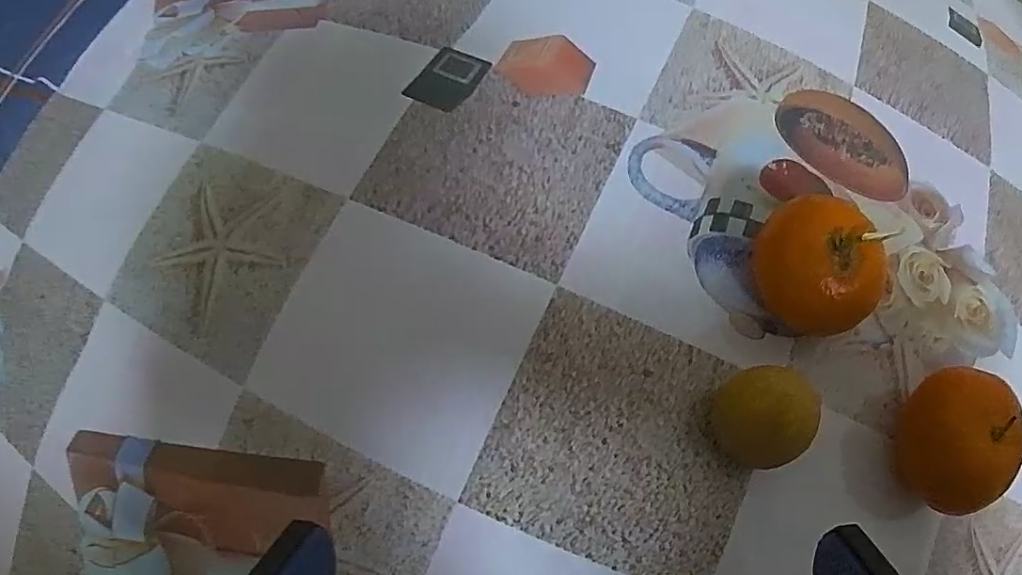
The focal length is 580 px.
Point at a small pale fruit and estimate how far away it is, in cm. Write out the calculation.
Pixel: (765, 413)
Edge pixels: (765, 365), (765, 468)
Apparent size = 468 − 365 = 103 px
Actual size ≈ 2.4 cm
Distance = focal length × actual size ÷ apparent size = 580 × 2.4 ÷ 103 = 13.5 cm
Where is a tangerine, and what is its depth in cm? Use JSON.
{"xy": [818, 268], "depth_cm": 12.9}
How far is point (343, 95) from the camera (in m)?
0.164
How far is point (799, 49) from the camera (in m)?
0.182
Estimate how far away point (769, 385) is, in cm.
12.8
